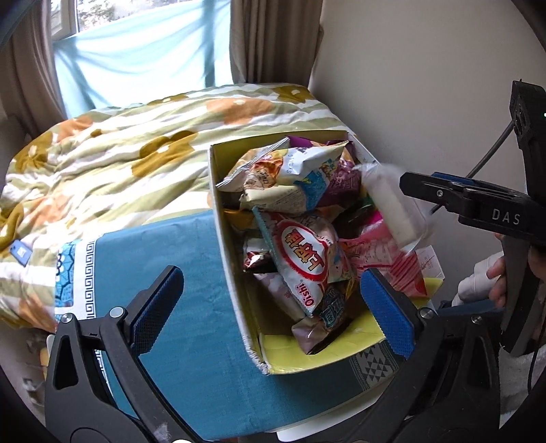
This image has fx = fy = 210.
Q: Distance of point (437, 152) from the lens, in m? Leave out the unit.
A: 0.568
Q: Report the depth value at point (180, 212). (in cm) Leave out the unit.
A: 54.0
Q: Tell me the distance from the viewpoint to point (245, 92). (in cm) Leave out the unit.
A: 102.1
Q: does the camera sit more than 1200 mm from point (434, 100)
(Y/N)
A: N
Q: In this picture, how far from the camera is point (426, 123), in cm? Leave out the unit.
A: 57.6
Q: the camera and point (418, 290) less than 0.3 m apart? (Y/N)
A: Y
